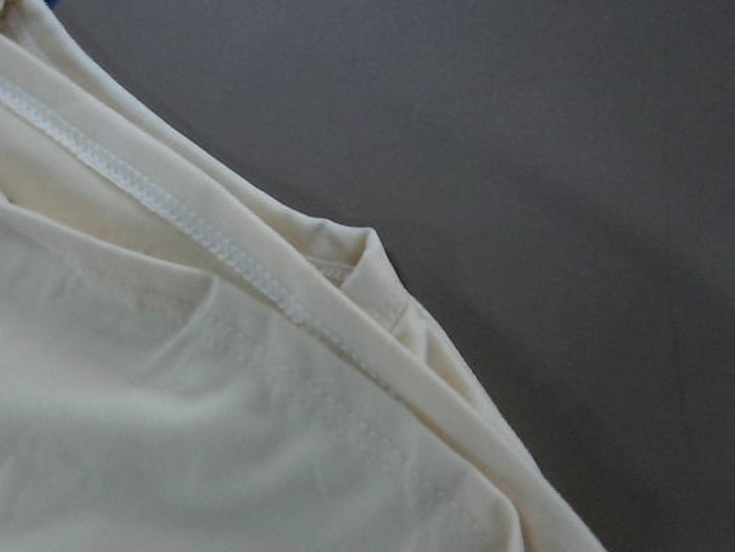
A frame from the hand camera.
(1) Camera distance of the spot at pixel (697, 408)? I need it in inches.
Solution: 7 inches
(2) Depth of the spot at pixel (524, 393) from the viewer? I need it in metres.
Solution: 0.18 metres
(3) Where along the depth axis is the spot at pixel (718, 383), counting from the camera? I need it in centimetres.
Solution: 17 centimetres
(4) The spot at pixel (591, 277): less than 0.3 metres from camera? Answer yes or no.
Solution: yes
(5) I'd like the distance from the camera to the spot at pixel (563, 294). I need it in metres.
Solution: 0.18 metres
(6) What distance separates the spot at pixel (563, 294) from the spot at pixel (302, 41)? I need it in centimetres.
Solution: 11 centimetres
